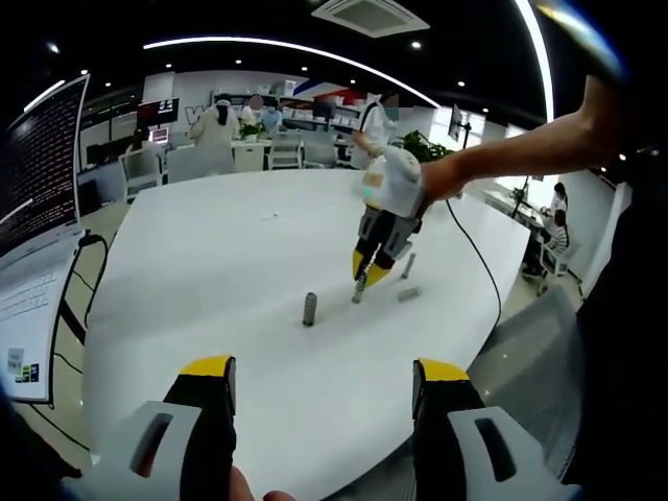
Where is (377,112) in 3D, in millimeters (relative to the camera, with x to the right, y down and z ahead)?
(355, -1076, 1311)

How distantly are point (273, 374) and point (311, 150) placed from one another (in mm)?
2479

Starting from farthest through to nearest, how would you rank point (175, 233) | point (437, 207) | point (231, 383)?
1. point (437, 207)
2. point (175, 233)
3. point (231, 383)

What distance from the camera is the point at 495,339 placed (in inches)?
12.80

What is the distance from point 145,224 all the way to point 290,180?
0.68 m

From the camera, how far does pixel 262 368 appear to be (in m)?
0.24

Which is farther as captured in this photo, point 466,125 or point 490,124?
point 490,124

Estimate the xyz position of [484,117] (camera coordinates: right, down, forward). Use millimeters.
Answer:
(3952, -3614, 3617)

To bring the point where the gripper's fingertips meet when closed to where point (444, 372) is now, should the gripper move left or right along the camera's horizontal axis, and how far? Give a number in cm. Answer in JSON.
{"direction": "right", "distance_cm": 5.2}

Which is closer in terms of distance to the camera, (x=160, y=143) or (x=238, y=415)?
(x=238, y=415)

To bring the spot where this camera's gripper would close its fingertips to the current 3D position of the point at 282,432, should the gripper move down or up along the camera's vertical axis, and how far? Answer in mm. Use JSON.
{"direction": "down", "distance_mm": 123}

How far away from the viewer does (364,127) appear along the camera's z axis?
4.500 feet

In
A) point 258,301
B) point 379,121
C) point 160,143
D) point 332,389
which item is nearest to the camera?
point 332,389

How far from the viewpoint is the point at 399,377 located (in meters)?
0.25

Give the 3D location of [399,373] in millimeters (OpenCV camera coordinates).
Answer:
(95, 152, 258)

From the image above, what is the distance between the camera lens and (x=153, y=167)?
64.59 inches

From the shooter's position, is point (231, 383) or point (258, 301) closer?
point (231, 383)

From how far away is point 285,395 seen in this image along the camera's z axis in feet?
0.71

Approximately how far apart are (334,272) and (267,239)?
0.600 feet

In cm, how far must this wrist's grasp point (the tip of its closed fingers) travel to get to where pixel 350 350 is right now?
18.3

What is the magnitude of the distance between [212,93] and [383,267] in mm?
5953

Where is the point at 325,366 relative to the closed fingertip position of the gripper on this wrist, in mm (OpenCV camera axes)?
(-8, 77, 142)

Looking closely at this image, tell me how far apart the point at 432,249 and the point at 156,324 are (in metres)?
0.66

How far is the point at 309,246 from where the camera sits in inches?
19.52

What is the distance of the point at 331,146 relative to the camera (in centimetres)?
240.7

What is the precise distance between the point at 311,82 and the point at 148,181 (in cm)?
501.8

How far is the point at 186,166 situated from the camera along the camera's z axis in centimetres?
96.2
